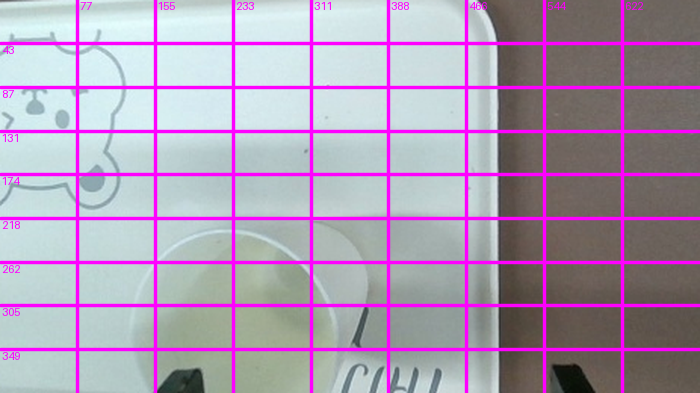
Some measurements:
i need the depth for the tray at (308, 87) Around 27.5 centimetres
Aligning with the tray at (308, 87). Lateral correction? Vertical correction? 3.8 centimetres to the left, 8.3 centimetres up
